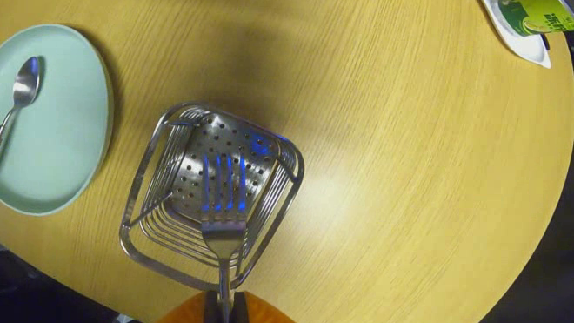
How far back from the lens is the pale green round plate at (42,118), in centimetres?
around 19.5cm

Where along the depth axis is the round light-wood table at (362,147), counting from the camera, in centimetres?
around 23.4cm

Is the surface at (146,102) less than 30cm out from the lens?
yes

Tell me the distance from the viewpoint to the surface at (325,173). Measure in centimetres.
around 23.2cm

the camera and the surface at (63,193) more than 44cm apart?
no

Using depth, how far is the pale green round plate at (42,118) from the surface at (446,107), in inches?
around 15.3in

